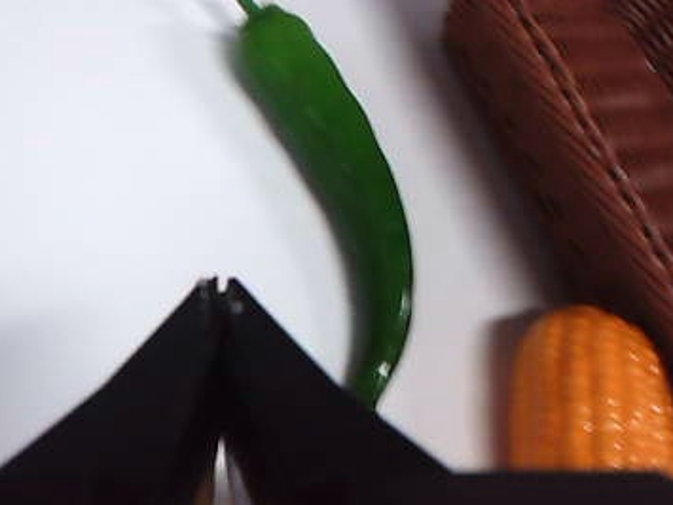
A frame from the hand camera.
Prompt: Coming at the corn from the side opposite the gripper: is that from the left or right in the image?
Response: right

Prompt: After spinning the image half a turn, is the corn on the left-hand side?
Response: yes

Prompt: If the wrist turned the camera toward the basket at (641, 84), would it be turning left or right?
Response: right

